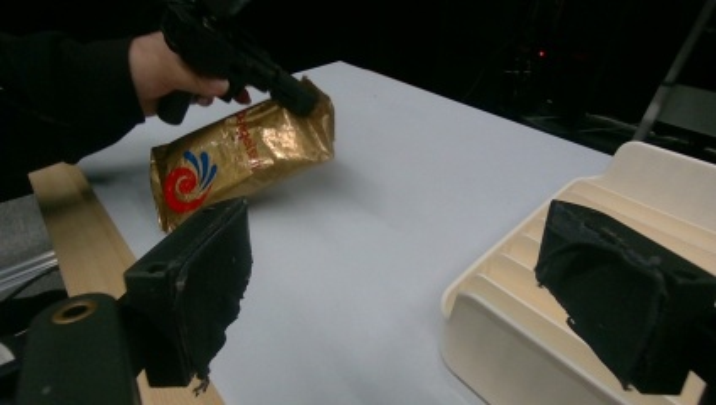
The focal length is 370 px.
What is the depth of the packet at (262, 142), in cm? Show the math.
True size ≈ 19.0 cm
Edge pixels: (152, 192), (332, 112)
Size in the image = sqrt((332 - 152)^2 + (192 - 112)^2) = 197 px
Depth = focal length * true size / size in the image = 370 * 19.0 / 197 = 35.7 cm
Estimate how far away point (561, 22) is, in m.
1.860
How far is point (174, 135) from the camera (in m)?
0.499
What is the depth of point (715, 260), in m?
0.237
